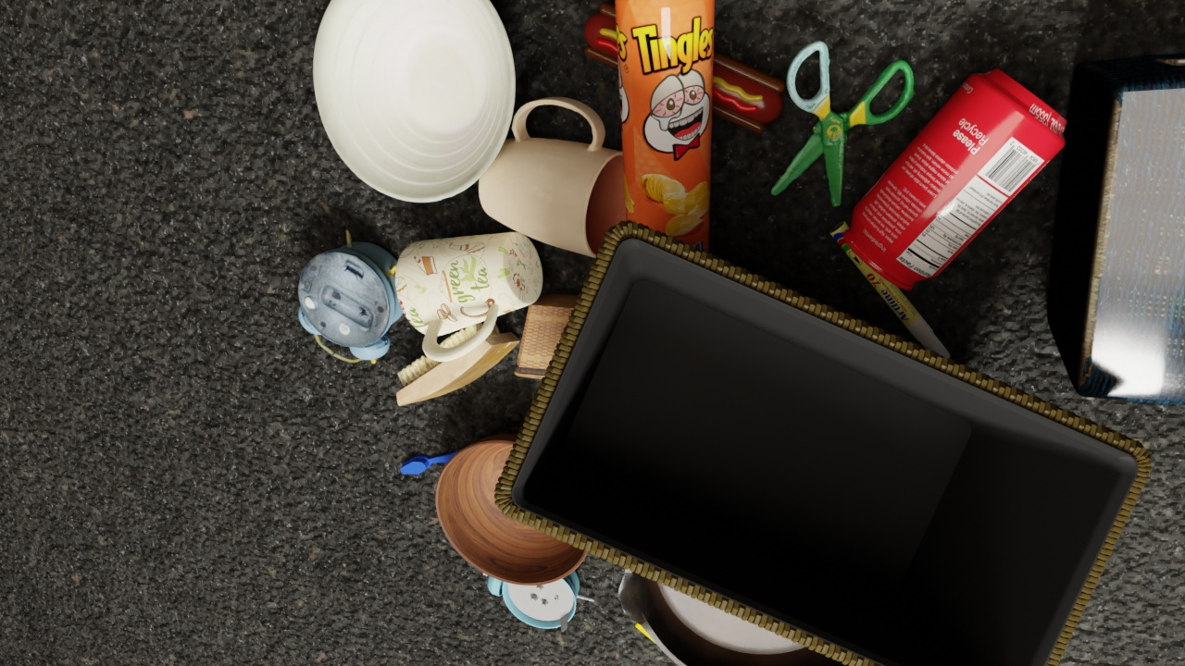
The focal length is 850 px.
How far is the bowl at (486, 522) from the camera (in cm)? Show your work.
Edges: (459, 450), (544, 583)
Physical span parallel to the image plane ≈ 14.4 cm
Apparent span = sqrt((544 - 459)^2 + (583 - 450)^2) = 158 px
Depth = focal length * physical span / apparent span = 850 * 14.4 / 158 = 77.5 cm
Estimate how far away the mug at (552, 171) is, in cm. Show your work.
Edges: (500, 150), (626, 217)
Physical span parallel to the image plane ≈ 10.8 cm
Apparent span = sqrt((626 - 500)^2 + (217 - 150)^2) = 143 px
Depth = focal length * physical span / apparent span = 850 * 10.8 / 143 = 64.2 cm
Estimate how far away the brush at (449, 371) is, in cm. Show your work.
Edges: (399, 405), (516, 336)
Physical span parallel to the image plane ≈ 12.1 cm
Apparent span = sqrt((516 - 399)^2 + (405 - 336)^2) = 136 px
Depth = focal length * physical span / apparent span = 850 * 12.1 / 136 = 75.6 cm
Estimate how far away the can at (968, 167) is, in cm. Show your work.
Edges: (1033, 93), (877, 272)
Physical span parallel to the image plane ≈ 16.1 cm
Apparent span = sqrt((1033 - 877)^2 + (272 - 93)^2) = 237 px
Depth = focal length * physical span / apparent span = 850 * 16.1 / 237 = 57.7 cm
